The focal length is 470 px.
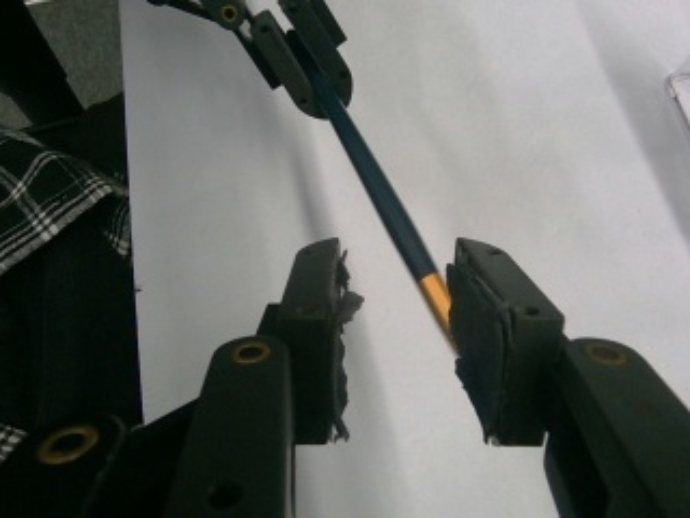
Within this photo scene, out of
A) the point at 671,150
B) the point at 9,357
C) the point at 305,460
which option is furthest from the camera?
the point at 9,357

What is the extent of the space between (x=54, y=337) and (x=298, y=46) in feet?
0.674

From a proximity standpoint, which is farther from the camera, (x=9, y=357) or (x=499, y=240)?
(x=9, y=357)

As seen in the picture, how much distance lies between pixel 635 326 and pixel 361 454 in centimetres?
13.2

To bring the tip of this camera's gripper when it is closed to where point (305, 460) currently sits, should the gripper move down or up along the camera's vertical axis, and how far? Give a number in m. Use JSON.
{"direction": "down", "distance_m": 0.079}

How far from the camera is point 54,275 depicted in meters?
0.267

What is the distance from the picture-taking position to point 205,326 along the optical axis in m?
0.218

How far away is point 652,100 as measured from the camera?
0.230m

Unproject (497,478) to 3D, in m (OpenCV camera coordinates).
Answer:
(0.063, 0.090, 0.192)

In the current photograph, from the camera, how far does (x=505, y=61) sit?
242mm

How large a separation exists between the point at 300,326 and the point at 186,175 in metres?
0.188

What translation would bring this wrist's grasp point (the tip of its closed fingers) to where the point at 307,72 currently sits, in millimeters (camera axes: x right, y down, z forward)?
(-24, -72, 53)

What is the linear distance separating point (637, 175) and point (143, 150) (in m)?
0.246

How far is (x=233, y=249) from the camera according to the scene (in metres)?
0.227

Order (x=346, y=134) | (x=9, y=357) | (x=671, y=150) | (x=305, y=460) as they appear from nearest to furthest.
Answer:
(x=346, y=134) → (x=305, y=460) → (x=671, y=150) → (x=9, y=357)

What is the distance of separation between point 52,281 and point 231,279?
118 mm

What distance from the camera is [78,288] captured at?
27.2 centimetres

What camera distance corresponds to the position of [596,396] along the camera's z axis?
6.2 centimetres

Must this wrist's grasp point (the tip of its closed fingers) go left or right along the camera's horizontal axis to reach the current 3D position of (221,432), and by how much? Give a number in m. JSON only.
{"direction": "left", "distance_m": 0.026}

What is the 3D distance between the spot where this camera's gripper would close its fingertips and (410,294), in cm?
10.4

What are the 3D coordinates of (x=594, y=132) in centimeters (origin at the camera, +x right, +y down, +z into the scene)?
(12.3, -6.2, 22.8)

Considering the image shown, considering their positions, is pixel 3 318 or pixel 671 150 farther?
pixel 3 318

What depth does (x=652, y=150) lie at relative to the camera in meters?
0.223

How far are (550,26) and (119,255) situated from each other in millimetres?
287

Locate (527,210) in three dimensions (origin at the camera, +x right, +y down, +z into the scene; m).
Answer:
(0.086, -0.023, 0.220)

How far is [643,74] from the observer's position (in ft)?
0.768

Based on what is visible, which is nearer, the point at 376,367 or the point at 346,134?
the point at 346,134
